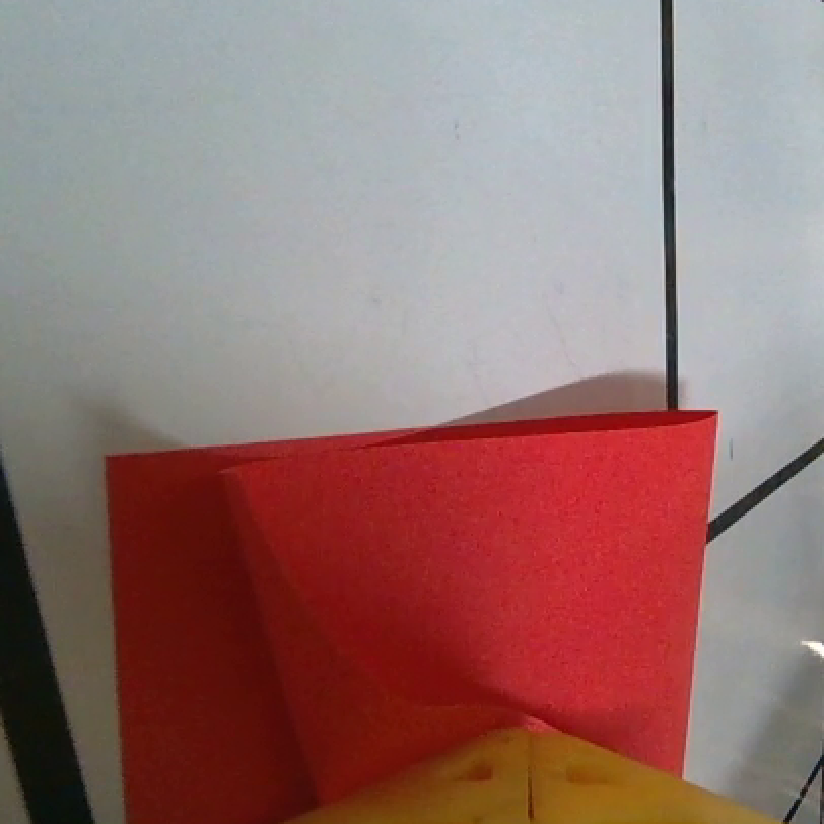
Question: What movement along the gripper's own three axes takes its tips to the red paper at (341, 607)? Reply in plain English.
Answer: Approximately 1.7 cm to the left, 2.9 cm up and 0.8 cm back.

